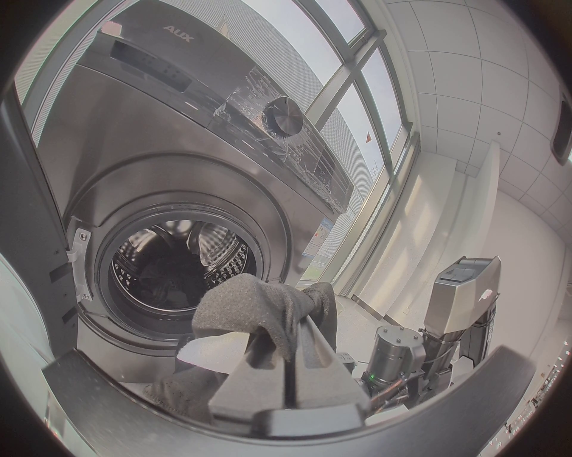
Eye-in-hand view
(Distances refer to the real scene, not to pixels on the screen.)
Can you measure the spot at pixel x=413, y=244 to the spot at pixel x=376, y=308? A rough figure will do.
The real-world distance between the spot at pixel x=413, y=244 and the spot at pixel x=376, y=308 is approximately 1109 mm.
Can you measure the spot at pixel x=258, y=96 to the spot at pixel x=360, y=96? A rough figure will do.
The real-world distance between the spot at pixel x=258, y=96 and the spot at pixel x=360, y=96 is approximately 1538 mm.
Can you measure the spot at pixel x=317, y=170 to the spot at pixel x=426, y=227? A rough figure will do.
The real-world distance between the spot at pixel x=317, y=170 and the spot at pixel x=426, y=227 is approximately 2525 mm.
what is distance of the spot at pixel x=258, y=96 to the camera
A rough figure will do.
From the lens, the spot at pixel x=258, y=96 is about 165 mm away.
Which has more distance from the camera: the spot at pixel x=278, y=212 or the spot at pixel x=376, y=308?
Of the pair the spot at pixel x=376, y=308 and the spot at pixel x=278, y=212, the one farther out is the spot at pixel x=376, y=308.
how far past the spot at pixel x=360, y=96 is the spot at pixel x=426, y=227, depth-wise
A rough figure will do.
The difference in camera distance, the spot at pixel x=426, y=227 minus the spot at pixel x=360, y=96, is 738 mm.
